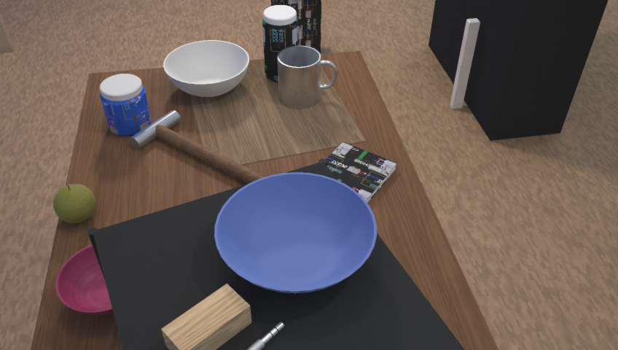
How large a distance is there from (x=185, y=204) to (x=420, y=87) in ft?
7.28

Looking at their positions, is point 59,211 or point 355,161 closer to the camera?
point 59,211

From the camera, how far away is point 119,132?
45.00 inches

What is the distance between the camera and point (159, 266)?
0.65 metres

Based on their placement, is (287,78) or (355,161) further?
(287,78)

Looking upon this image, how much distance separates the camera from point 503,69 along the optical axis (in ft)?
7.49

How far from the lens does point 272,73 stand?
1.28 meters

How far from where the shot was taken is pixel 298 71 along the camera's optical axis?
3.809 ft

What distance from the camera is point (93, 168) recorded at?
3.544 ft

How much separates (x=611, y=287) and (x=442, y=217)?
59.2 cm

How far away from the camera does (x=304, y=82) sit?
1.18 m

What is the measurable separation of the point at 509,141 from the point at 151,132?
1773 mm

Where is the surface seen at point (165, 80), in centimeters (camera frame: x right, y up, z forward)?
(-32.3, 21.1, 130.6)

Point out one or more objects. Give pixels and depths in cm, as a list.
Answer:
- block (209, 322): 56.4 cm
- jar (124, 104): 110.1 cm

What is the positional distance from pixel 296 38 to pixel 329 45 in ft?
6.21

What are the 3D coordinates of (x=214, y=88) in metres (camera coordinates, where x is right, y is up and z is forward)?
(-0.193, 0.177, 1.193)

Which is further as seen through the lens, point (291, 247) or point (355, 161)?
point (355, 161)

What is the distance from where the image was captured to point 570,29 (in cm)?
216.9
